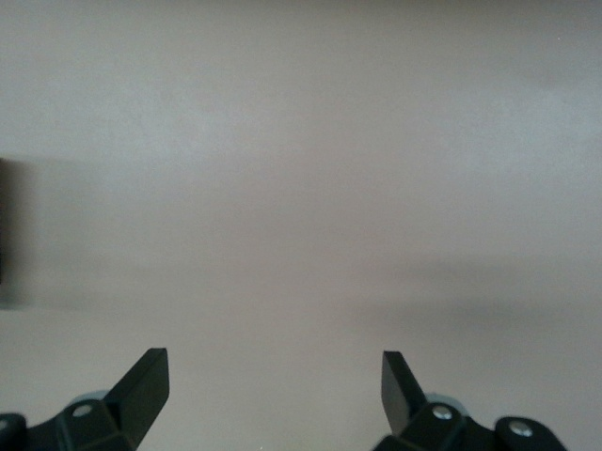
Operator: Is the spot at [425, 422] less than 20 centimetres away from where the picture was taken?
Robot: Yep.
Operator: How far do you reckon the spot at [425, 422] is from the spot at [146, 84]? Tell me briefly.
Robot: It's about 60.4 centimetres.
Operator: Can you tell how far the spot at [50, 361] is from the camera? Tell me briefly.
Robot: Somewhere near 62.5 centimetres.
Operator: If I'm looking through this camera, how far away is the spot at [451, 377]? Tell me briefly.
Robot: The spot at [451, 377] sits about 60.7 centimetres away.
Operator: Are the camera and the spot at [146, 84] separated by more than 90 centimetres?
Robot: Nope.
Operator: What depth would a depth sensor at the camera report for the spot at [572, 136]? Tell me briefly.
Robot: The depth is 55.1 centimetres.
